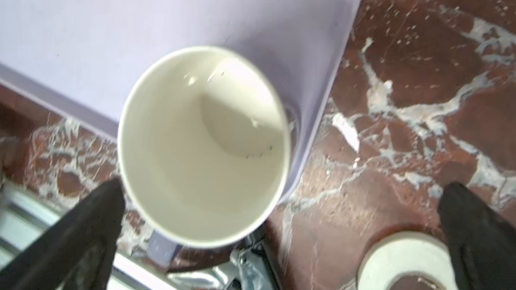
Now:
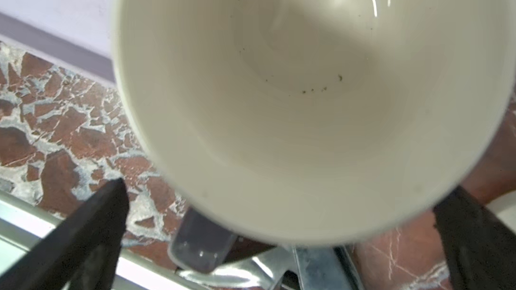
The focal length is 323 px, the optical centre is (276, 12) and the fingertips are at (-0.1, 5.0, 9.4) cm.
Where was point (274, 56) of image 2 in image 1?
[228, 132]
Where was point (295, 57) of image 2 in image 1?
[242, 134]
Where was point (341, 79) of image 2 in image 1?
[271, 149]
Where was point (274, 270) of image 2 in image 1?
[227, 277]
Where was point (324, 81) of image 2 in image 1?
[260, 150]
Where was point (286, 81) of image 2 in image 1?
[236, 149]
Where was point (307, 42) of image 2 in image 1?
[249, 124]
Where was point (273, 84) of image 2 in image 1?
[228, 151]
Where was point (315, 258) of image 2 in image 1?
[252, 268]
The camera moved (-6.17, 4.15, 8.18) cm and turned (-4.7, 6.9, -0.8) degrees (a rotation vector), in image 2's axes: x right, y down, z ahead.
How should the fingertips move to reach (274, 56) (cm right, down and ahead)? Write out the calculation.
Match in image 1: (228, 132)
Lens distortion: small
Corrected for the turn = (228, 132) rotated by (4.7, -6.9, 0.8) degrees = (188, 104)
Parallax in x = 188 - 274 = -86 px
Pixels from centre = 188 - 276 = -88 px
Depth = (focal length × move right - pixels from centre × move ahead) / parallax = (323 × (-6.17) - (-88) × 8.18) / (-86) = (-1992.91 - (-719.84)) / (-86) = -1273.07 / (-86) = 14.8 cm
Right of the camera = (x - centre x) × depth / focal length = (274 - 276) × 14.8 / 323 = -0.1 cm
Down from the camera = (y - centre y) × depth / focal length = (56 - 12) × 14.8 / 323 = 2.0 cm
Offset = (right, down, depth) - fingertips = (-0.1, 2.0, 14.8) - (-0.1, 5.0, 9.4) = (0.0, -3.0, 5.4) cm
Between the fingers? no
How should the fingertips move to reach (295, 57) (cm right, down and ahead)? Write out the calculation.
Match in image 1: (242, 134)
Lens distortion: small
Corrected for the turn = (242, 134) rotated by (4.7, -6.9, 0.8) degrees = (202, 106)
Parallax in x = 202 - 295 = -93 px
Pixels from centre = 202 - 276 = -74 px
Depth = (focal length × move right - pixels from centre × move ahead) / parallax = (323 × (-6.17) - (-74) × 8.18) / (-93) = (-1992.91 - (-605.32)) / (-93) = -1387.59 / (-93) = 14.9 cm
Right of the camera ≈ 0.9 cm
Down from the camera ≈ 1.9 cm
Offset = (right, down, depth) - fingertips = (0.9, 1.9, 14.9) - (-0.1, 5.0, 9.4) = (1.0, -3.1, 5.5) cm
Between the fingers? no
